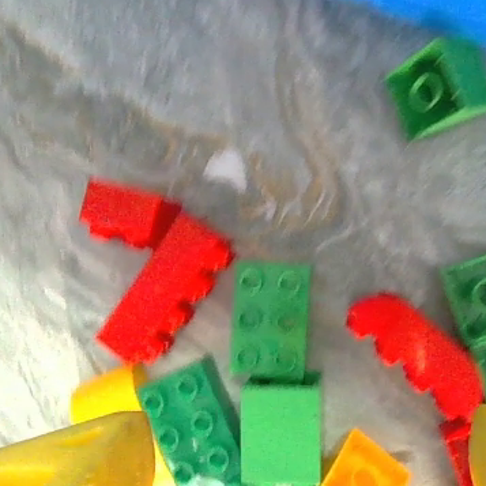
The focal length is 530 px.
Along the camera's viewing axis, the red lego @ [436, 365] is 0.20 m out.
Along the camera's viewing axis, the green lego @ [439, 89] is 0.22 m out.
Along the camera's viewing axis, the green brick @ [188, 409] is 0.23 m out.
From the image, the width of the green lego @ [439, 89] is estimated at 0.04 m.
